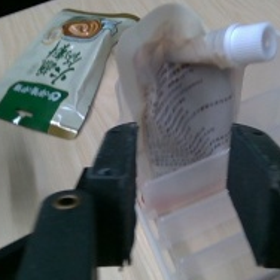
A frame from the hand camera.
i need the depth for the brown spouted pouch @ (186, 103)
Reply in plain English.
Maybe 17.2cm.
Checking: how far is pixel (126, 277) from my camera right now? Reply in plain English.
About 23.8cm from the camera.
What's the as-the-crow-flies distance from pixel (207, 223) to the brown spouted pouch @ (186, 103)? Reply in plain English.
Just about 10.4cm.
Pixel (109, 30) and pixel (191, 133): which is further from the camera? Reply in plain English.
Looks like pixel (109, 30).
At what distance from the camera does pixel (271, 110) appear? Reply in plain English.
I'd estimate 24.9cm.
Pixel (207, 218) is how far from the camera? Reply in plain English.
It's roughly 22.6cm from the lens.
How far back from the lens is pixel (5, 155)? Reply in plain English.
31.2cm.
